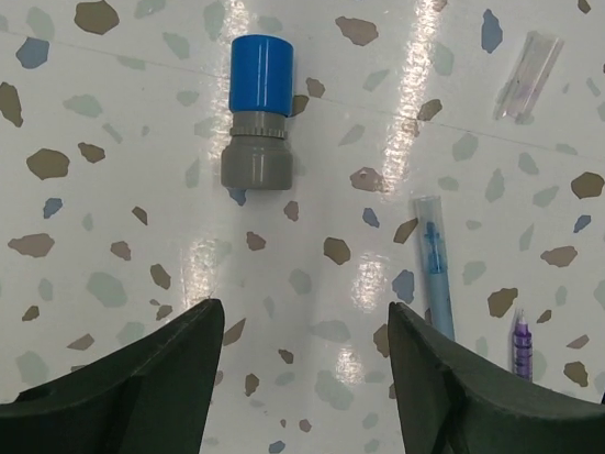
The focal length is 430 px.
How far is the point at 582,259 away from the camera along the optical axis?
229 mm

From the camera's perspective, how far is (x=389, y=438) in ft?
0.794

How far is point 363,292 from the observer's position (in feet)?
0.745

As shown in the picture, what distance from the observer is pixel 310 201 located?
0.218 metres

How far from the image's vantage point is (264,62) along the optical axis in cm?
18.2

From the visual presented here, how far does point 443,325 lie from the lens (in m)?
0.223

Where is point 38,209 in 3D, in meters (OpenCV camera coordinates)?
(-0.127, -0.008, 0.214)

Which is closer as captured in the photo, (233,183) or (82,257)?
(233,183)

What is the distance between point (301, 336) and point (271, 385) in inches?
1.27

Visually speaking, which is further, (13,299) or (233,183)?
(13,299)

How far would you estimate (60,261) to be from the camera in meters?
0.218

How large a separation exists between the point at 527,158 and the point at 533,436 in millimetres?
205

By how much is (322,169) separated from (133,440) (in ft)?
0.520

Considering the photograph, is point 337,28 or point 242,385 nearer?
point 337,28

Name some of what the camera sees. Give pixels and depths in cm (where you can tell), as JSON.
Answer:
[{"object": "sharpener", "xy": [257, 114], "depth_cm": 18.4}, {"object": "blue pen", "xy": [436, 268], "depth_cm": 21.5}, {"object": "clear pen cap", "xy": [528, 75]}]

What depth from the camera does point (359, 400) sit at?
237 mm

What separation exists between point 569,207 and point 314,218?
0.456 feet

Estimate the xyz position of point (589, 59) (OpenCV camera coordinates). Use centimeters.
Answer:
(14.7, -8.6, 21.1)
